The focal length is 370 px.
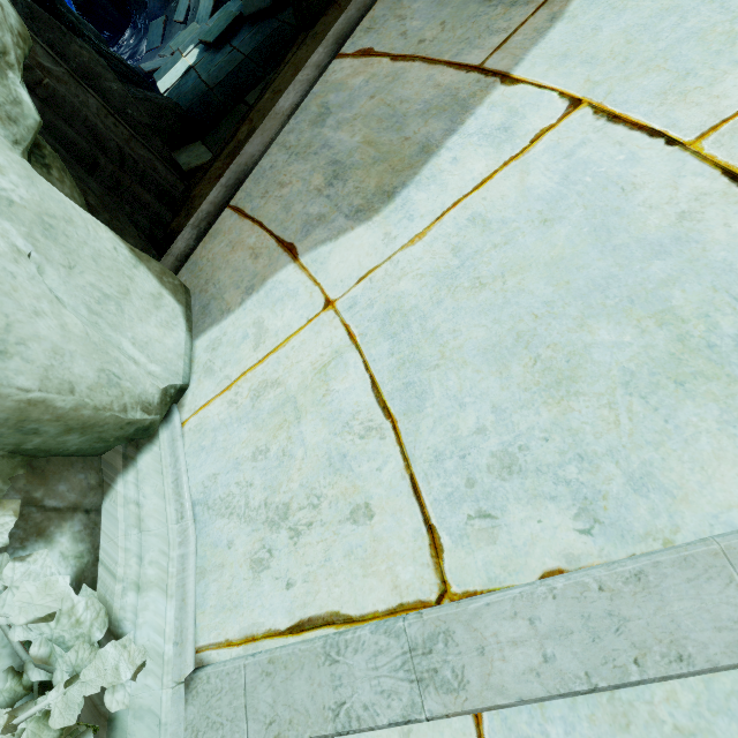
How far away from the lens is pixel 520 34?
199 centimetres

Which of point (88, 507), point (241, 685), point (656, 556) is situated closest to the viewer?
point (656, 556)

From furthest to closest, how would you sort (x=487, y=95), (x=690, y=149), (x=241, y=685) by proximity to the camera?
(x=487, y=95) > (x=690, y=149) > (x=241, y=685)

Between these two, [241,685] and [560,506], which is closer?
[560,506]

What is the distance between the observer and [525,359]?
1.30 metres

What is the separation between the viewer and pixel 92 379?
1459mm

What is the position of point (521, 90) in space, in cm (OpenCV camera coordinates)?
(75, -137, 182)

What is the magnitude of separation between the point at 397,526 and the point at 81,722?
3.93ft

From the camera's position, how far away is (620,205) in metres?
1.37

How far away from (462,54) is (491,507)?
2.46m

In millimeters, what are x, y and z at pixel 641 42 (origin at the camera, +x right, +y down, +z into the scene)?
(1202, -1441, 1626)

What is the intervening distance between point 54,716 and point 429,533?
1217 mm

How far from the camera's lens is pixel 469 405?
1.32m

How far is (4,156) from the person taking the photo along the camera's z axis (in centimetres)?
144

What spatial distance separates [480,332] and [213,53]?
8.72 m

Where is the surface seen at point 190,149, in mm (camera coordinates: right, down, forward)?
(-2493, -3074, 5164)

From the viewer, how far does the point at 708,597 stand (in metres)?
0.86

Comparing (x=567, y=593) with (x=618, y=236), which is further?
(x=618, y=236)

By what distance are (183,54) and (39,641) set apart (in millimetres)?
10180

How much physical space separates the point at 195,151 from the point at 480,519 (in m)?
5.92

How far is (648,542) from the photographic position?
97cm

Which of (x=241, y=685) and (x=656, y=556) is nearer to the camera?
(x=656, y=556)

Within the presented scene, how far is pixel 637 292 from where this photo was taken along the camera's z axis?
4.03 feet
